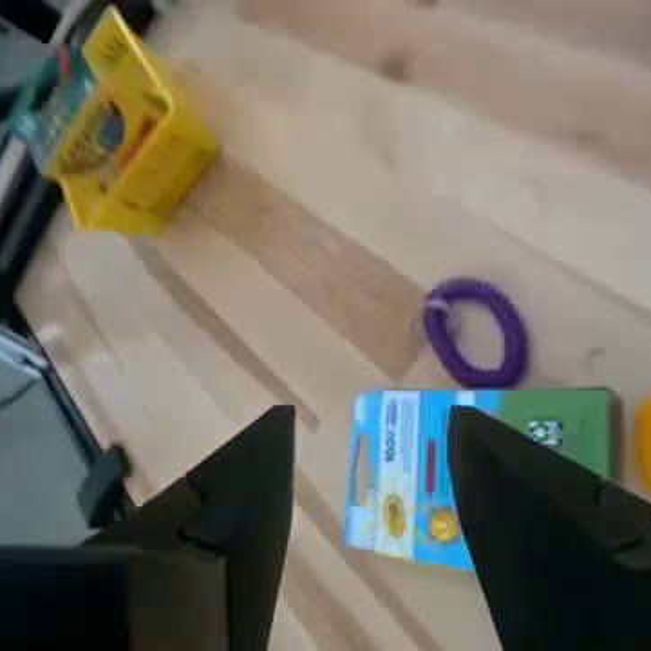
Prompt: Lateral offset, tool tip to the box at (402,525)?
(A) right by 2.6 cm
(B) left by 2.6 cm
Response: A

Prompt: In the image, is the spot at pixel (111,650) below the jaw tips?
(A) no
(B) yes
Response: B

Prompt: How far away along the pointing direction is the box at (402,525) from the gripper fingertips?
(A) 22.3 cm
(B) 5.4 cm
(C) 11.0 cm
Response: C

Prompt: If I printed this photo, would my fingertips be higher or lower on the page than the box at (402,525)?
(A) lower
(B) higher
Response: B

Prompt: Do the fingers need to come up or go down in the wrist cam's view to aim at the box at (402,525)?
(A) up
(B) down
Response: B

